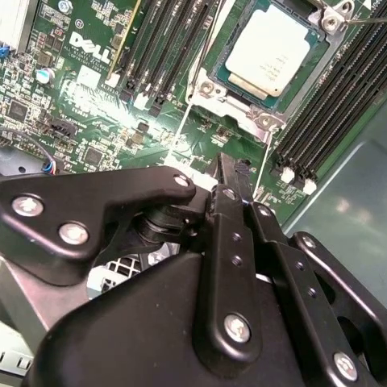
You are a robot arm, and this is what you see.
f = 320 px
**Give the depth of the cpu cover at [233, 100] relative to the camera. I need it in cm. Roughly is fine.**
21 cm

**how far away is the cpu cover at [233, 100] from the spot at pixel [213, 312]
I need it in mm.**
173 mm

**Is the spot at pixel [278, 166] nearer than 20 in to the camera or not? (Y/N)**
Y

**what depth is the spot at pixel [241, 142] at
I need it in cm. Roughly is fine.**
23 cm

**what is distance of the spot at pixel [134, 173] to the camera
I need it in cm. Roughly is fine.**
11 cm

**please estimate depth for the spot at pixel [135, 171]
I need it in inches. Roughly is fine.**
4 in

